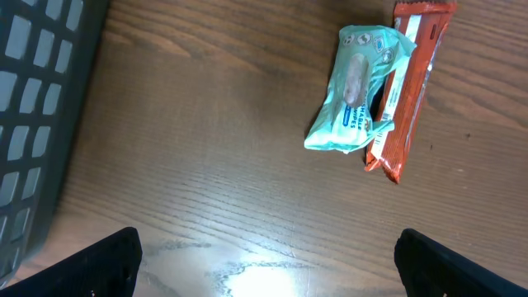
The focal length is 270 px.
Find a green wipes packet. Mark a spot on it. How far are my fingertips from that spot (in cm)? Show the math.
Where the fingertips would meet: at (263, 244), depth ≈ 9.5 cm
Green wipes packet: at (374, 50), depth ≈ 22.3 cm
Ahead = object depth - fingertip depth = 22.3 - 9.5 = 12.8 cm
Right of the fingertips ≈ 9.2 cm
Down from the fingertips ≈ -11.6 cm
Distance = √(ahead² + right² + down²) = √(12.8² + 9.2² + (-11.6)²) = 19.6 cm
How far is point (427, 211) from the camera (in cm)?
27.2
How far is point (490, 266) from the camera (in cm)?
27.4
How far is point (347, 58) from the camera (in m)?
0.230
